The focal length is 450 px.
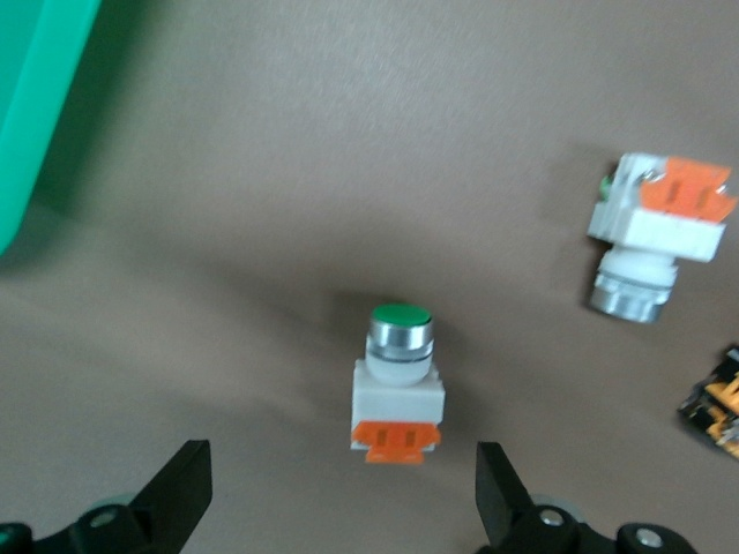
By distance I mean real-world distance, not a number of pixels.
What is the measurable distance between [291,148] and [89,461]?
0.18 meters

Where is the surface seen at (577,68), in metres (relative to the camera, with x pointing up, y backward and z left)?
(0.084, -0.175, -0.081)

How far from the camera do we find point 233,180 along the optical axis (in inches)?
7.16

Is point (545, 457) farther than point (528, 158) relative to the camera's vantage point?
Yes

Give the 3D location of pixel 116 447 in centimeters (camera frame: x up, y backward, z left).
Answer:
(-7.9, -21.2, 12.3)

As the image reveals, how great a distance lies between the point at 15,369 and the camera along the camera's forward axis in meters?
0.20

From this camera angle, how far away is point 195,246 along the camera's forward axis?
0.19 metres

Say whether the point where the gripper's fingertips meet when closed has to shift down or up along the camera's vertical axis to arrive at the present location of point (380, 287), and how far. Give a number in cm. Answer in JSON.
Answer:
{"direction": "up", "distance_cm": 6.0}

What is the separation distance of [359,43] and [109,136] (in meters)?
0.10

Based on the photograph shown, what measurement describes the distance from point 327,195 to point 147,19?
0.301 ft

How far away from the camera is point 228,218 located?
0.609 ft

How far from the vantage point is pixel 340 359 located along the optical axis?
0.20m

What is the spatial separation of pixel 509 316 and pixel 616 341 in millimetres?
53

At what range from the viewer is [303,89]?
174mm

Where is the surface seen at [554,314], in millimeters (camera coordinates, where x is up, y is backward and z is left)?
(-15, -202, -82)

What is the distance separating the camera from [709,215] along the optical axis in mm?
167

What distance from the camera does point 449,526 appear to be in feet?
0.75

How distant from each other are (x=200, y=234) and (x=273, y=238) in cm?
3.0

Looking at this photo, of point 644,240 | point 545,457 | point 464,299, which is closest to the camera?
point 644,240

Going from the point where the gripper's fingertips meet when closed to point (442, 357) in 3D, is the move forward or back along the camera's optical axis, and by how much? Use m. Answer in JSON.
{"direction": "forward", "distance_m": 0.042}

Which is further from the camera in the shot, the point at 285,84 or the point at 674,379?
the point at 674,379

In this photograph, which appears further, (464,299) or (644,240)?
(464,299)

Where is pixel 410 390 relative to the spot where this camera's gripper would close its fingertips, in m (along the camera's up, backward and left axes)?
(0.017, -0.020, -0.026)

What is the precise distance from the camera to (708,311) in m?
0.20

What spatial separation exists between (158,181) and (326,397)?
11.8 cm

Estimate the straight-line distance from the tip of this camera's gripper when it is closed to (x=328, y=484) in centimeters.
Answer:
6.9

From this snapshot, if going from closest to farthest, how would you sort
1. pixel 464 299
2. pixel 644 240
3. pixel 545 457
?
pixel 644 240, pixel 464 299, pixel 545 457
